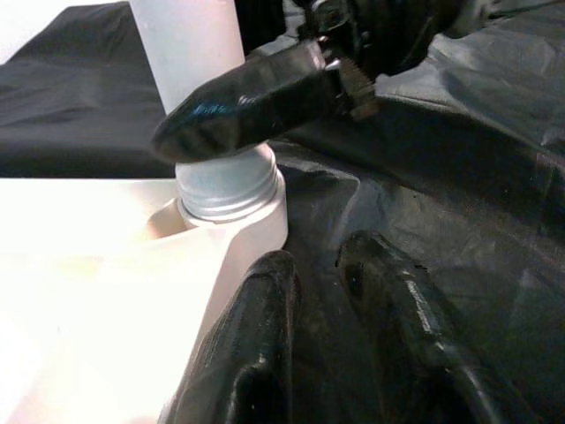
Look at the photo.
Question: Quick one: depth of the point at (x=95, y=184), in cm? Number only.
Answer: 19.7

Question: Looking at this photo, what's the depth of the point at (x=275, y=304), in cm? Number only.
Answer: 7.1

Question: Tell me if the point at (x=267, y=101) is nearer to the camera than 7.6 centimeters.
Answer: nope

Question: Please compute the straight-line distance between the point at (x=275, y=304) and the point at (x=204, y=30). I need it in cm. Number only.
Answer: 9.5

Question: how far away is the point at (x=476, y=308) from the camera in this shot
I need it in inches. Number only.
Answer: 6.3

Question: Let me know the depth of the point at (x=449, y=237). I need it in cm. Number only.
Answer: 18.5

